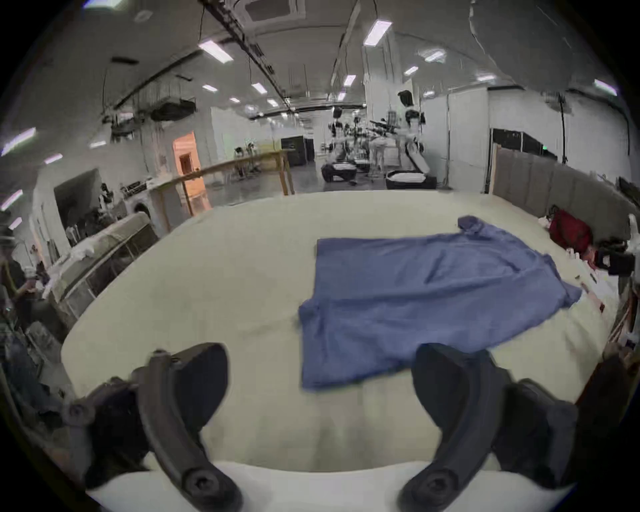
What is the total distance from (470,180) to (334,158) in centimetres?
256.9

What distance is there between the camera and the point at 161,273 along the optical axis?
452 millimetres

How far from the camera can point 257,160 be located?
1.591m

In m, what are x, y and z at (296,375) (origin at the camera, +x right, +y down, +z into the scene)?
(-0.029, 0.146, 0.203)

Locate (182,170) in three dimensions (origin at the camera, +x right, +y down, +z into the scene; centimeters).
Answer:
(-542.2, -339.4, 564.8)

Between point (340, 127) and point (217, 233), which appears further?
point (340, 127)

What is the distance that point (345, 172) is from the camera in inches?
136.42

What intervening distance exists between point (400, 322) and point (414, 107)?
9.206ft

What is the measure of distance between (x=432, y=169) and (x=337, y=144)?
78.70 inches

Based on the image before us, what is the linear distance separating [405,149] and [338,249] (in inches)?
99.52

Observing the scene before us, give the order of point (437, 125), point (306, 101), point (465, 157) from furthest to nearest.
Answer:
1. point (306, 101)
2. point (437, 125)
3. point (465, 157)

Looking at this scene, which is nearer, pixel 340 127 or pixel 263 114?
pixel 340 127

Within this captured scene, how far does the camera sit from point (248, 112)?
19.270ft

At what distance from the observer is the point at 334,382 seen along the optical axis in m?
0.185

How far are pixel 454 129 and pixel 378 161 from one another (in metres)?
2.072

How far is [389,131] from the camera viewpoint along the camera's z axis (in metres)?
1.927

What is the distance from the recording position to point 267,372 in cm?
20.8

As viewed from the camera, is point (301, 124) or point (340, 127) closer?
point (340, 127)

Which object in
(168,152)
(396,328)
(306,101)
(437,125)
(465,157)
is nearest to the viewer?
(396,328)

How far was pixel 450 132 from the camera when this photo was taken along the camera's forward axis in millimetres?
2270

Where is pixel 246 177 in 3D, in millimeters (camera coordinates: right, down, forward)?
(-2688, -2882, 6197)

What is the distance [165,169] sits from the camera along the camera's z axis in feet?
17.154

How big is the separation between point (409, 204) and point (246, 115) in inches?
327.53
